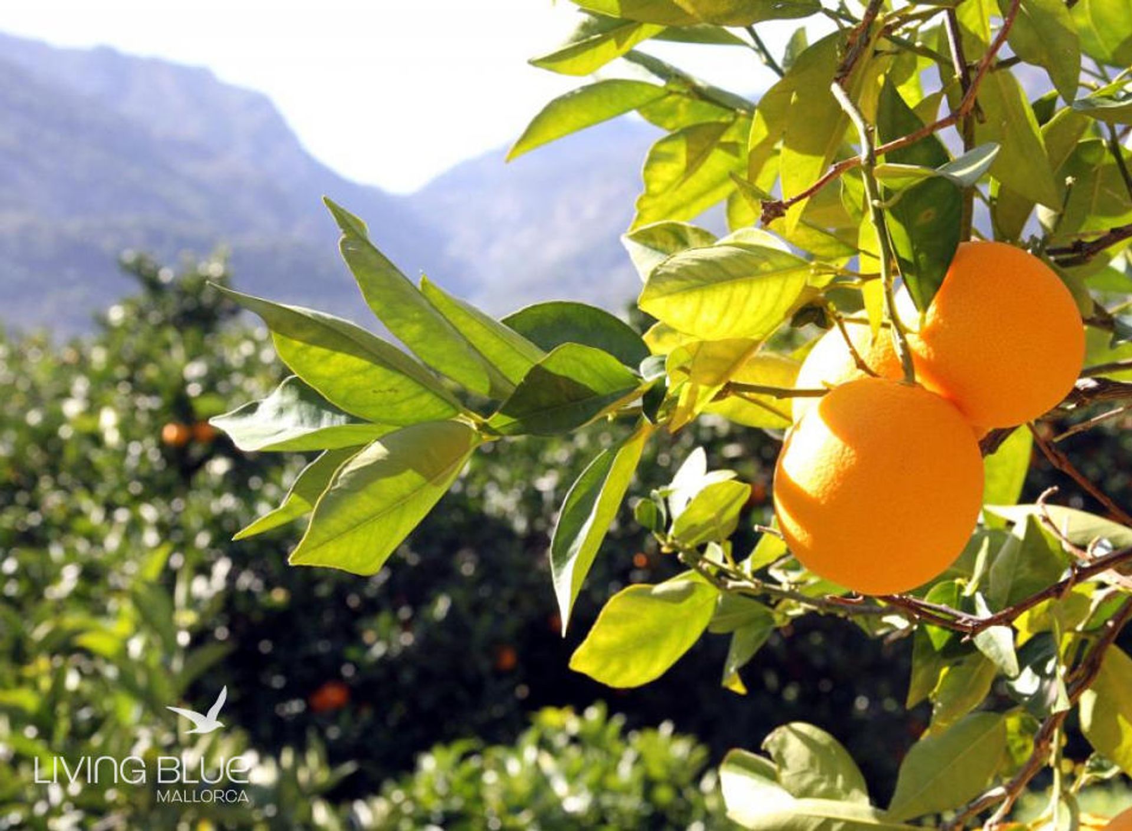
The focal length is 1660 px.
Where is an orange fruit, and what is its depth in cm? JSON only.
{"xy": [878, 486], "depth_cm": 58.4}
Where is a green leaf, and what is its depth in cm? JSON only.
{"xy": [351, 365], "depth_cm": 58.1}
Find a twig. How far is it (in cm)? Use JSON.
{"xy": [879, 231], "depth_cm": 58.0}
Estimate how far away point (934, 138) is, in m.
0.615
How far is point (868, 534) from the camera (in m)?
0.590
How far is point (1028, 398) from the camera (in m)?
0.591
